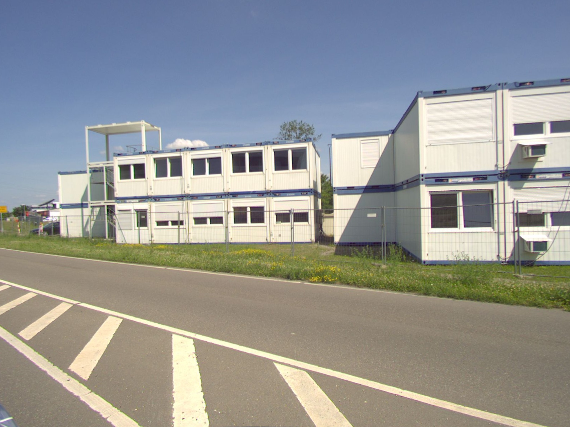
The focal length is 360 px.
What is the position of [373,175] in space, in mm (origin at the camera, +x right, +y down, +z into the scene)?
(4411, -1834, 18177)

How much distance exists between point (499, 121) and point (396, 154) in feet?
20.6

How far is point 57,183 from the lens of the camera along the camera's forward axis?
94.0 ft

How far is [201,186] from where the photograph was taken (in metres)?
20.3

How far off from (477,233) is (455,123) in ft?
11.5

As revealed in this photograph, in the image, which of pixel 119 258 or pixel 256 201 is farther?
pixel 256 201

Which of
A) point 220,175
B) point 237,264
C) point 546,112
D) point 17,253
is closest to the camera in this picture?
point 237,264

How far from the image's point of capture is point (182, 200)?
2048cm

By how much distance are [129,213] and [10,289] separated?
14.3 meters

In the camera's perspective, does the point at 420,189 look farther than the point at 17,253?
No

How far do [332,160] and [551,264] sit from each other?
32.5 feet

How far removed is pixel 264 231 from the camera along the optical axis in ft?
64.7

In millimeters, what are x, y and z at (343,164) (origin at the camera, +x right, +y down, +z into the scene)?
(2950, -2433, 18398)

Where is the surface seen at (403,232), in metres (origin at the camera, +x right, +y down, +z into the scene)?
(5.19, 0.81, 16.11)

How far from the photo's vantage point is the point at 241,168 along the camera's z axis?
22767 mm

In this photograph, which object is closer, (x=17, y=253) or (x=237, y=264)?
(x=237, y=264)

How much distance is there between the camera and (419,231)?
12.8 metres

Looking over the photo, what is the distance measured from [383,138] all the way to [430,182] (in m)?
6.70

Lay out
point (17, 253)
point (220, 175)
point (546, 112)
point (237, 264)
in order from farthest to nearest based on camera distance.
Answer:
point (220, 175) > point (17, 253) > point (546, 112) > point (237, 264)

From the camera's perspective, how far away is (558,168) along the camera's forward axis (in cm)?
1142

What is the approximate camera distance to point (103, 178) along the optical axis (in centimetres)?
2814

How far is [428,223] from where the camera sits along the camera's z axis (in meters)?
12.0

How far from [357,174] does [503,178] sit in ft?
24.4
